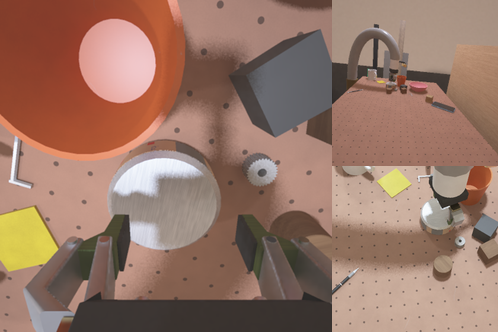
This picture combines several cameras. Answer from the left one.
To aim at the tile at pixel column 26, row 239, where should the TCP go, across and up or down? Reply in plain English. 14.5 centimetres left and 6.1 centimetres down in the end effector's frame.
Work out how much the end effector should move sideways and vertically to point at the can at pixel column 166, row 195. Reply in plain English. Go 1.0 centimetres left and 0.5 centimetres up.
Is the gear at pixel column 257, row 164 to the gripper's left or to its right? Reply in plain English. It's right for the gear at pixel column 257, row 164.
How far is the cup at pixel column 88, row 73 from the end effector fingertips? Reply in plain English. I estimate 12.5 centimetres.
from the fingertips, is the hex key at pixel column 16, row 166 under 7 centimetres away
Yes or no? no
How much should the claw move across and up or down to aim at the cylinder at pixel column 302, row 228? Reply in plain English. Move 10.0 centimetres right and 3.0 centimetres down to align with the cylinder at pixel column 302, row 228.
